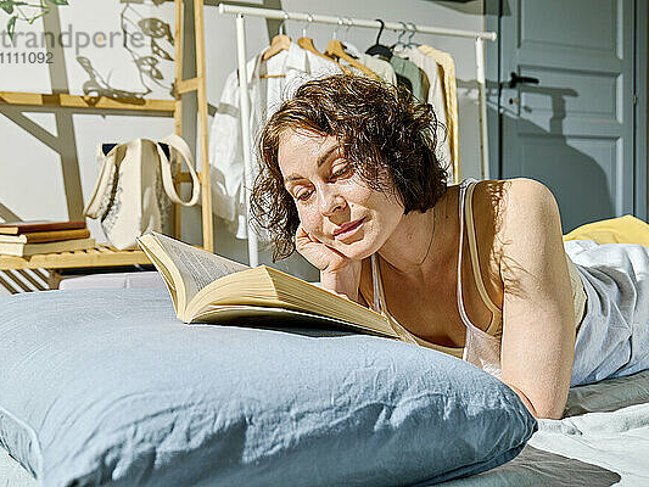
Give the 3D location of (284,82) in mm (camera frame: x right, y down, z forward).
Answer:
(-138, -553, 2629)

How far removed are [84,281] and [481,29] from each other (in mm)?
2151

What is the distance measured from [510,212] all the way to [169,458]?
623 mm

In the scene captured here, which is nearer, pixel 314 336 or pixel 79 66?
pixel 314 336

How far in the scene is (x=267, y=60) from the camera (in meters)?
2.70

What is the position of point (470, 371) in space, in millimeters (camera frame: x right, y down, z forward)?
(123, 108, 643)

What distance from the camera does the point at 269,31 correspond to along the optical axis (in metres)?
2.99

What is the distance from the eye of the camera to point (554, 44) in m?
3.50

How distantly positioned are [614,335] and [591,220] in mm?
2579

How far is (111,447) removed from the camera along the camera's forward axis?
0.49 metres

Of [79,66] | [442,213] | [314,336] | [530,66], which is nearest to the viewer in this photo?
[314,336]

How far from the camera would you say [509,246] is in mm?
980

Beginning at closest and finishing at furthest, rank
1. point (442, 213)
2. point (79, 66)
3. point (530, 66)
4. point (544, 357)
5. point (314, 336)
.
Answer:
1. point (314, 336)
2. point (544, 357)
3. point (442, 213)
4. point (79, 66)
5. point (530, 66)

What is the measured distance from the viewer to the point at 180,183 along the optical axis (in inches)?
108

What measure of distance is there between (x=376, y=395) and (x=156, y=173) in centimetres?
199

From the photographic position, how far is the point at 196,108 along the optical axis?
2.85 metres

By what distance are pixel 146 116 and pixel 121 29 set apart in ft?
1.03

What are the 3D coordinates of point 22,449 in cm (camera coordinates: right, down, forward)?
(-23, 16, 59)

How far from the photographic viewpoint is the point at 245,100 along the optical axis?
2563 millimetres

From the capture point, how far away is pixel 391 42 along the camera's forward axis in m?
3.21

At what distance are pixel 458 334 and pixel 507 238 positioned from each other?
0.21m

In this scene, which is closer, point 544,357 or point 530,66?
point 544,357

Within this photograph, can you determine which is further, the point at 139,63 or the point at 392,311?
the point at 139,63
